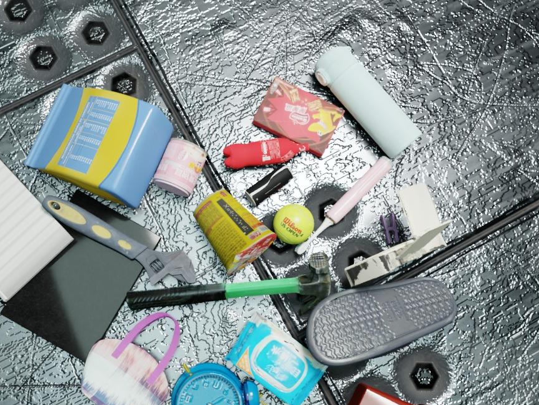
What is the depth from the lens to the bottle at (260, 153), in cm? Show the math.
Edges: (224, 160), (308, 148)
Real size parallel to the image plane: about 14.1 cm
Size in pixels = sqrt((308 - 224)^2 + (160 - 148)^2) = 85 px
Focal length: about 570 px
Depth = focal length * real size / size in pixels = 570 * 14.1 / 85 = 94.6 cm
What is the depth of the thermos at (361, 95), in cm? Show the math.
Edges: (324, 52), (406, 148)
Real size parallel to the image plane: about 21.1 cm
Size in pixels = sqrt((406 - 324)^2 + (148 - 52)^2) = 126 px
Depth = focal length * real size / size in pixels = 570 * 21.1 / 126 = 95.5 cm
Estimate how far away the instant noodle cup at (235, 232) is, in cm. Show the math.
Edges: (204, 199), (255, 259)
Real size parallel to the image plane: about 12.5 cm
Size in pixels = sqrt((255 - 204)^2 + (259 - 199)^2) = 79 px
Depth = focal length * real size / size in pixels = 570 * 12.5 / 79 = 90.2 cm
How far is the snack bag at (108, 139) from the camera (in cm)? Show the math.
Edges: (46, 117), (158, 164)
Real size parallel to the image plane: about 19.5 cm
Size in pixels = sqrt((158 - 46)^2 + (164 - 117)^2) = 121 px
Depth = focal length * real size / size in pixels = 570 * 19.5 / 121 = 91.9 cm
